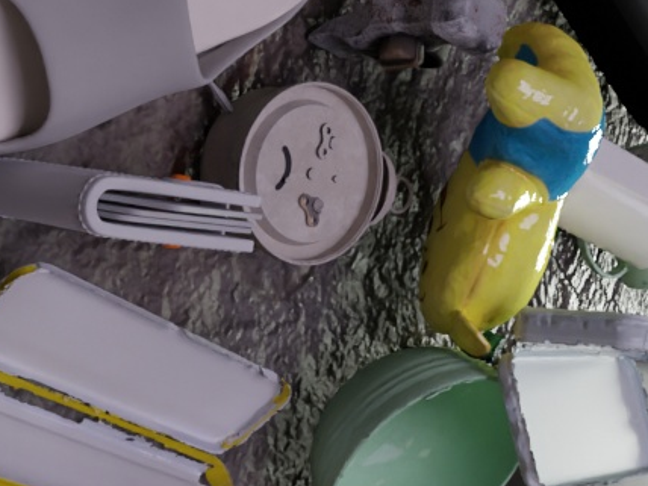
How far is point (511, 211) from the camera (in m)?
0.829
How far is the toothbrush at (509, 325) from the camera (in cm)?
103.4
